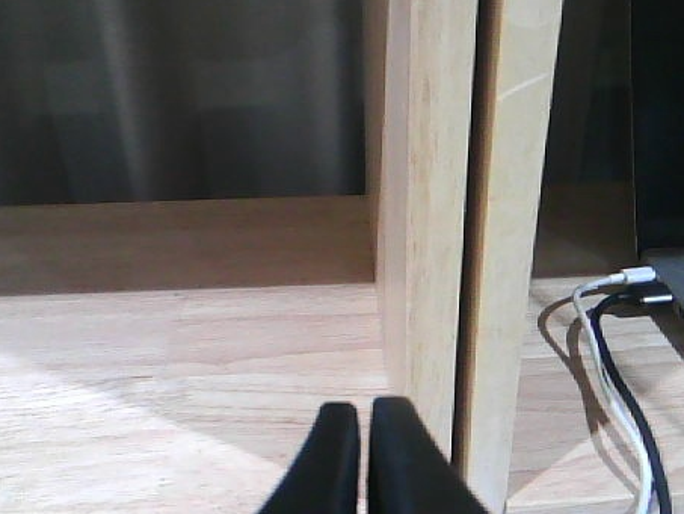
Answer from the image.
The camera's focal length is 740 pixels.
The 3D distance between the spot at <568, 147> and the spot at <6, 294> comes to forty-four centimetres.
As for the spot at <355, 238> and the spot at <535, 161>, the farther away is the spot at <355, 238>.
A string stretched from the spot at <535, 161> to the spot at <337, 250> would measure twenty-six centimetres.
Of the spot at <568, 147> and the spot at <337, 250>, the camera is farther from the spot at <568, 147>.
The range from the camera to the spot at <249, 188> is sixty-five centimetres.
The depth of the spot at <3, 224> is fifty-two centimetres.
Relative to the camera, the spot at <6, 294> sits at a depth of forty-four centimetres.
